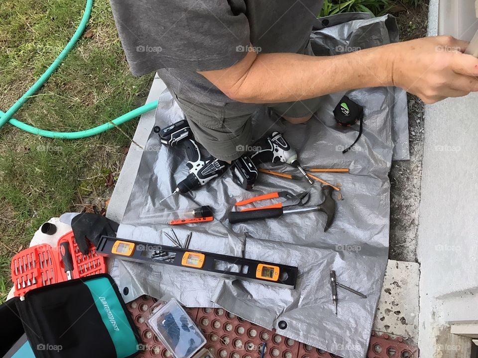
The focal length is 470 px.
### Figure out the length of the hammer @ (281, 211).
0.31m

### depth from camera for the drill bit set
1.42m

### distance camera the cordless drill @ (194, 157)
1.49m

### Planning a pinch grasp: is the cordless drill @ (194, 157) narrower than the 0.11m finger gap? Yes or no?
no

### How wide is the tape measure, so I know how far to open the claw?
0.09m

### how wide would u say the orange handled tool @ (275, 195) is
0.05m

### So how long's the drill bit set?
0.27m

